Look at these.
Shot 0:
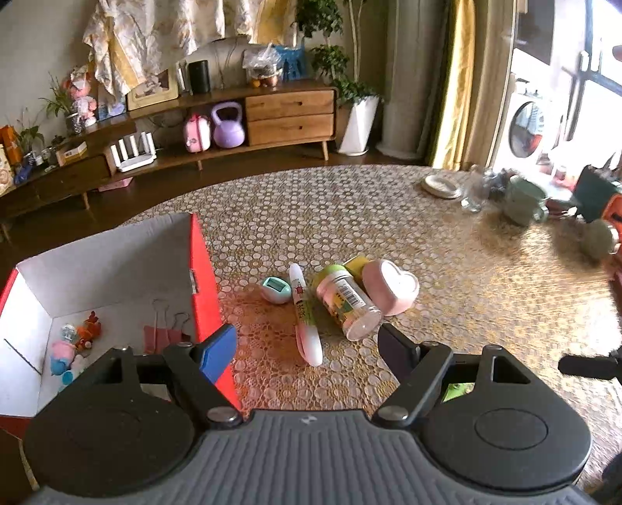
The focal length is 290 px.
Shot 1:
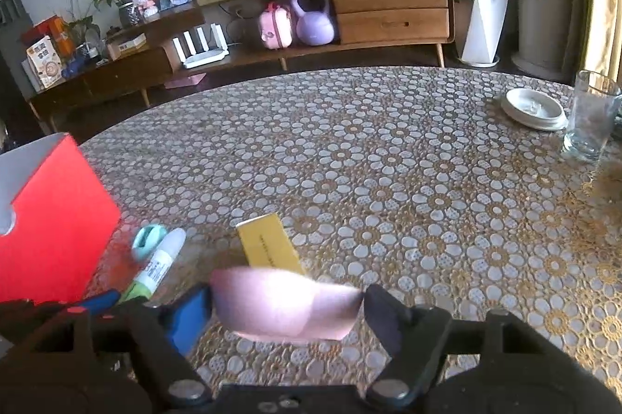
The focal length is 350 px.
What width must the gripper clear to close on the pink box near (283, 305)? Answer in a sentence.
It measures about 1.1 inches.
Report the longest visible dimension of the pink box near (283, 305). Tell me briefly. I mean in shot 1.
Probably 2.2 inches.
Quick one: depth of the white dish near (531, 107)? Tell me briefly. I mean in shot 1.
Somewhere near 12.2 inches.
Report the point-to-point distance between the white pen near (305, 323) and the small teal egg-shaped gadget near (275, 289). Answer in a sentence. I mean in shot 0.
My estimate is 2.4 inches.
